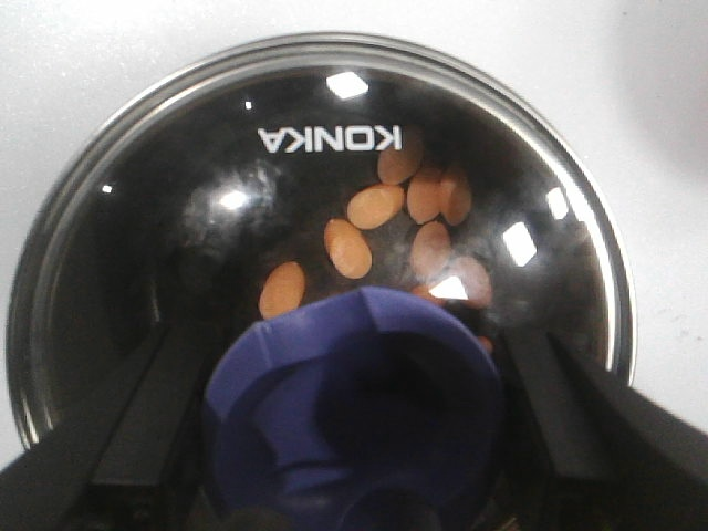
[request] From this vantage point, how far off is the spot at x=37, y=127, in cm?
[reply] Roughly 22.4 centimeters.
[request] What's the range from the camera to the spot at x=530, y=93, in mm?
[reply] Estimated at 238 millimeters.
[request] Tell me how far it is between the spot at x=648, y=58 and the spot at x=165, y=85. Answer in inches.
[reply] My estimate is 8.2 inches.
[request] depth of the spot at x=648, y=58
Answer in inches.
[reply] Estimated at 9.5 inches.
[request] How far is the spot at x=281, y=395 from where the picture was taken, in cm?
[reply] 9.6 centimeters or so.
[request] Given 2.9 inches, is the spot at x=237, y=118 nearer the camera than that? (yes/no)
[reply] no
